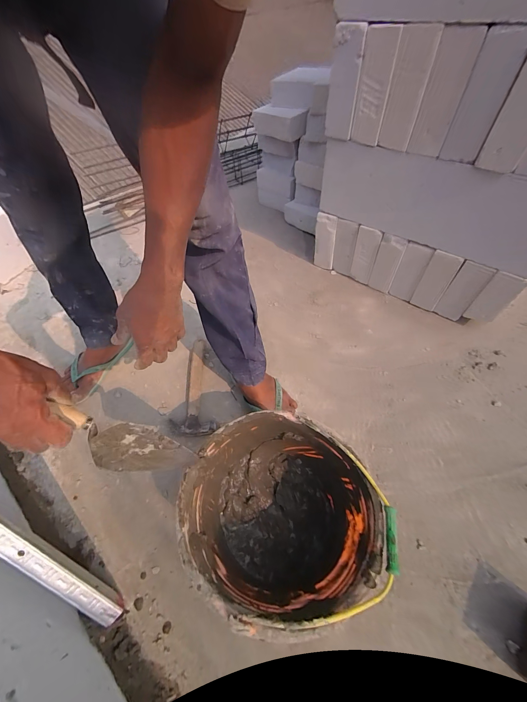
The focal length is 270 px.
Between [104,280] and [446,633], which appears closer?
[446,633]

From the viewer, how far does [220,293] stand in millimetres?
510

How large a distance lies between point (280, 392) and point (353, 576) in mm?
390

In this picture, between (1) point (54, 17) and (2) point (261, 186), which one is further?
(2) point (261, 186)

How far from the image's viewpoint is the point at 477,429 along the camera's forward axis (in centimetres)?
64.6

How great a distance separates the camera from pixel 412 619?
18.42 inches

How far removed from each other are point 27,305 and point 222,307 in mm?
931

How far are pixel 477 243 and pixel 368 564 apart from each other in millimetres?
763

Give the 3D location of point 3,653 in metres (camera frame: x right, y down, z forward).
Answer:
(-0.335, 0.390, 0.351)

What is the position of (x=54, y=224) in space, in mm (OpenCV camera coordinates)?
(-408, -248, 532)

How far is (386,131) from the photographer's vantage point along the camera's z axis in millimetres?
643

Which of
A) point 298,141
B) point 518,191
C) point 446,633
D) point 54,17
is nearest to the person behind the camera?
point 54,17

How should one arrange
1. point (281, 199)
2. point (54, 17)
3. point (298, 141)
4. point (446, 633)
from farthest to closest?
point (281, 199), point (298, 141), point (446, 633), point (54, 17)

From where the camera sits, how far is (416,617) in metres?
0.469

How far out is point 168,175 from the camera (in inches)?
12.56

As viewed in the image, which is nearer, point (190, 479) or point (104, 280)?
point (190, 479)

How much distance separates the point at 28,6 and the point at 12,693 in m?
0.792

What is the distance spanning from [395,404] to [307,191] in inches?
35.40

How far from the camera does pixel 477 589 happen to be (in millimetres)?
487

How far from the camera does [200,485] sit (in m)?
0.469

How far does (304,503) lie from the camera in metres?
0.554

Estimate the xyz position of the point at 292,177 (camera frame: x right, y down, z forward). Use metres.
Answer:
(0.121, -0.722, 1.128)

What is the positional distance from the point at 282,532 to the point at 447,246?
2.672 feet
